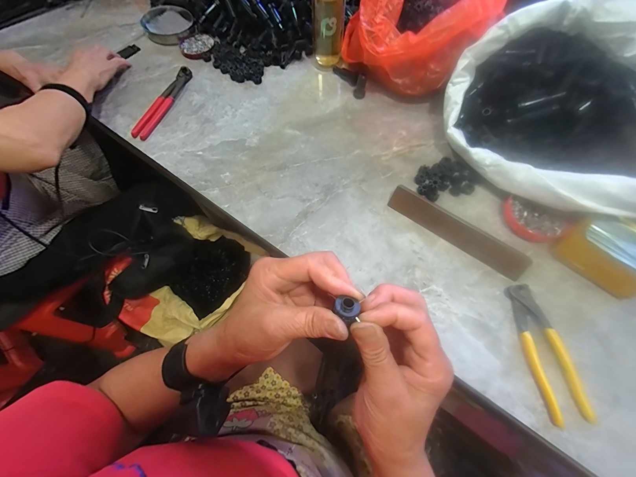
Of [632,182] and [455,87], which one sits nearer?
[632,182]

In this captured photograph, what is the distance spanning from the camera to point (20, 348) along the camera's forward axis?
0.91 meters

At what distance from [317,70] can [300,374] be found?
0.64 m

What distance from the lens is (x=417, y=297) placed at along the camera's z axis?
22.5cm

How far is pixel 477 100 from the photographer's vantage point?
0.49 m

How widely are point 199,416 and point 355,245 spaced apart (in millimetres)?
289

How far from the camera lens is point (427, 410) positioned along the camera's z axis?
0.653ft

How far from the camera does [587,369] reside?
1.151 ft

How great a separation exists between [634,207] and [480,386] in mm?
309

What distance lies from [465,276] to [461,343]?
0.315 feet

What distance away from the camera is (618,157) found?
0.40 metres

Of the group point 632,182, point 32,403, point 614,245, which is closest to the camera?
point 32,403

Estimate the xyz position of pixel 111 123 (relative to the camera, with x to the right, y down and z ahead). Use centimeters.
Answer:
(-42.0, -23.3, 55.7)

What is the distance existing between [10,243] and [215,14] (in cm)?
68.3

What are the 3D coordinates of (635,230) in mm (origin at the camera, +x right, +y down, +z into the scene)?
(445, -11, 384)

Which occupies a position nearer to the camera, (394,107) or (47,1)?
(394,107)

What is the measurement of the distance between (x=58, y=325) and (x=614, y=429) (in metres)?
1.19

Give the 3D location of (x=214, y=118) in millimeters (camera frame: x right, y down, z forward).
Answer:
(-209, -242, 554)

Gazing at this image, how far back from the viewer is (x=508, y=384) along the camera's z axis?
0.34 meters

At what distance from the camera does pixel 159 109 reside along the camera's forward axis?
55.9 centimetres

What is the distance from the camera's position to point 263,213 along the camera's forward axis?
459mm

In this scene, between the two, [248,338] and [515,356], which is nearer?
[248,338]

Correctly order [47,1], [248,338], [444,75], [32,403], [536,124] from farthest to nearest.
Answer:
[47,1], [444,75], [536,124], [32,403], [248,338]
